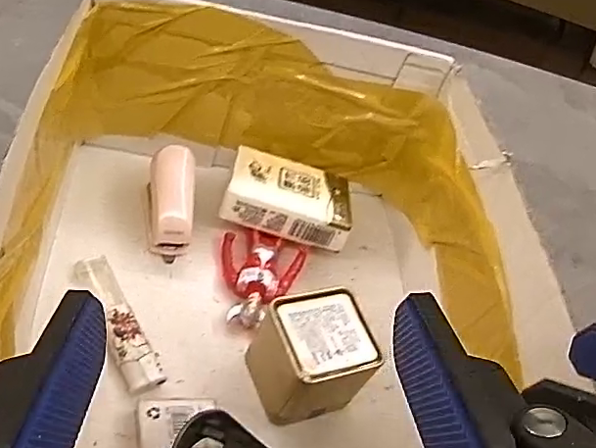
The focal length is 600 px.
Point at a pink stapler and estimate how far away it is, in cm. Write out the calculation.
Pixel: (171, 196)
Opposite edges: (167, 259), (172, 144)
Apparent size = √((172 − 167)² + (259 − 144)²) = 115 px
True size ≈ 6.5 cm
Depth = focal length × true size ÷ apparent size = 600 × 6.5 ÷ 115 = 33.9 cm
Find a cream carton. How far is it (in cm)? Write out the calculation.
Pixel: (285, 210)
Opposite edges: (229, 181), (352, 219)
Apparent size = √((352 − 229)² + (219 − 181)²) = 129 px
True size ≈ 7.5 cm
Depth = focal length × true size ÷ apparent size = 600 × 7.5 ÷ 129 = 34.9 cm
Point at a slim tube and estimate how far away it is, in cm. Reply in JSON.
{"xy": [121, 334], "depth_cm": 28.6}
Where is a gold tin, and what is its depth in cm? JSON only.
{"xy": [314, 353], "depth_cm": 26.0}
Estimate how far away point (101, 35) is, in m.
0.332
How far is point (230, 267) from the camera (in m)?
0.339
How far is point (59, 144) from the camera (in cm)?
31.6
